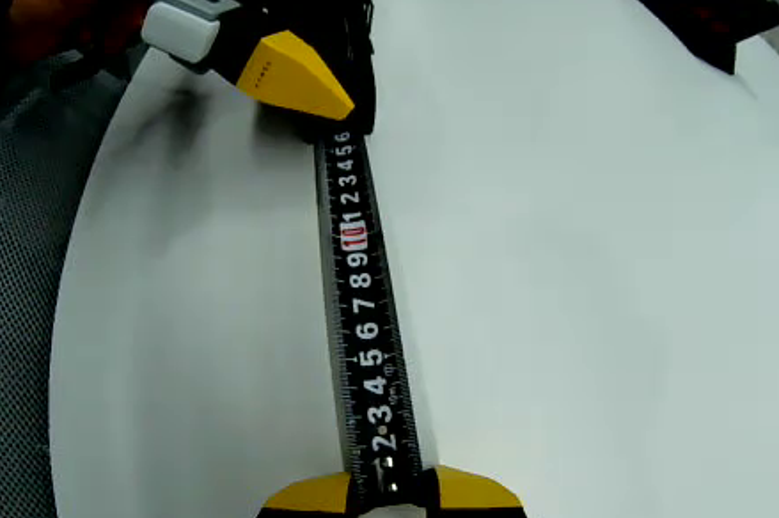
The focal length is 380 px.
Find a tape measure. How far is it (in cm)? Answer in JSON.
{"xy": [371, 375], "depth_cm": 11.8}
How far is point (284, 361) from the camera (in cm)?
14.2
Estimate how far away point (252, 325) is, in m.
0.148
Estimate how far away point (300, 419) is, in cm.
13.4
